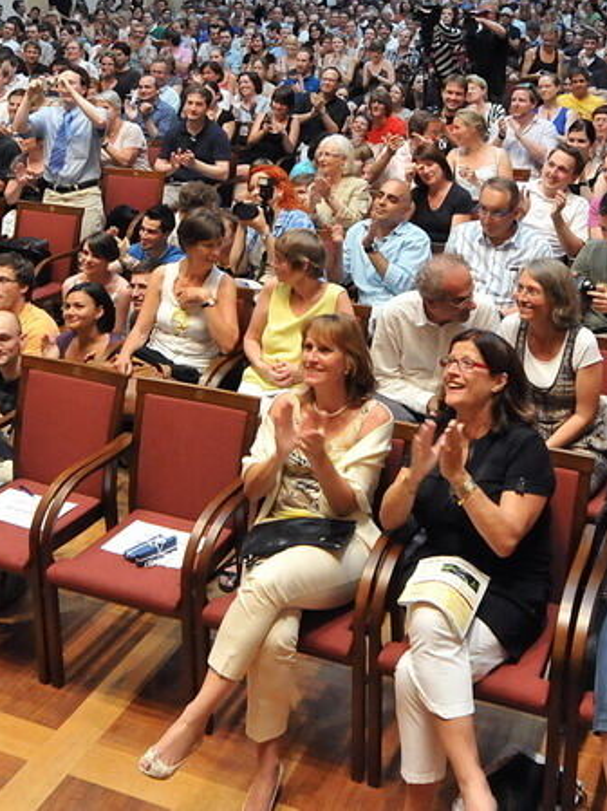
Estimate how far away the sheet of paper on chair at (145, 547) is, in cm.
342.6
